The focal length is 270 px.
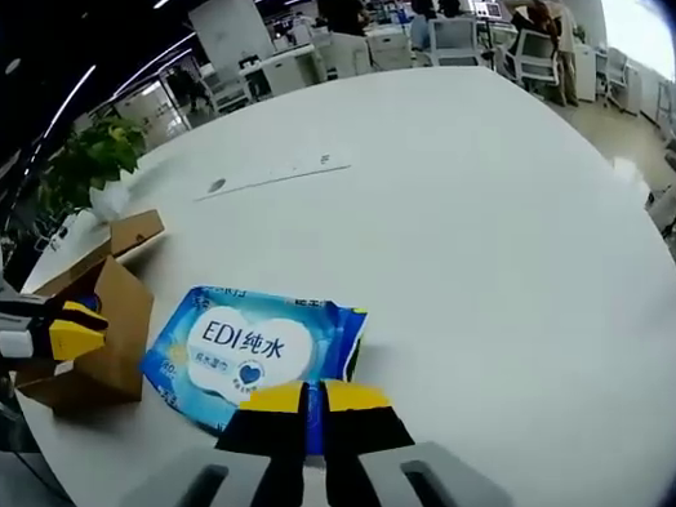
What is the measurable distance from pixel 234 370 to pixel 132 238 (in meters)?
0.26

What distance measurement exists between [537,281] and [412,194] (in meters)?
0.17

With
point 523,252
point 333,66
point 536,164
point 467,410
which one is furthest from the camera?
point 333,66

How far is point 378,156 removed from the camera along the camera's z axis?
0.38 metres

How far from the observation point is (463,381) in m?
0.16

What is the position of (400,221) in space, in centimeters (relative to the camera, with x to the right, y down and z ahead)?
(6.6, -3.4, 28.1)

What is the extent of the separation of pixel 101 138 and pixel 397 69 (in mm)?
2607

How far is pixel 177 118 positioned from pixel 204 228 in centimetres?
564.9

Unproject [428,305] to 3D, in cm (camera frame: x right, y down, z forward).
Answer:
(7.5, 4.2, 21.2)

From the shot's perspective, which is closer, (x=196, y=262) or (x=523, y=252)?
(x=523, y=252)

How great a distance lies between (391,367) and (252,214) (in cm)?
27.3

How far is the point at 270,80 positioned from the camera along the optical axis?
2507 mm

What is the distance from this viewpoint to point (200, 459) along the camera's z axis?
0.154 feet

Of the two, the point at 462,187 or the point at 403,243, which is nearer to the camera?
the point at 403,243

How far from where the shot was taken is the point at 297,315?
194 millimetres

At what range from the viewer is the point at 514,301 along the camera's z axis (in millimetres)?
191

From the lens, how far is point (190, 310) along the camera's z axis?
0.22 metres

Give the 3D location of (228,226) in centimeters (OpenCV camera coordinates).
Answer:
(-15.3, -3.9, 36.2)

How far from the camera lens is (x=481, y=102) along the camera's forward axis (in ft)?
1.46

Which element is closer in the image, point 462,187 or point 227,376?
point 227,376

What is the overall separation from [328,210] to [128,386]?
12.08 inches

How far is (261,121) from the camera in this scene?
0.67 m

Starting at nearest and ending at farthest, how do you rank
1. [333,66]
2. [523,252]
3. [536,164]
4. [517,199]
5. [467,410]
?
[467,410]
[523,252]
[517,199]
[536,164]
[333,66]
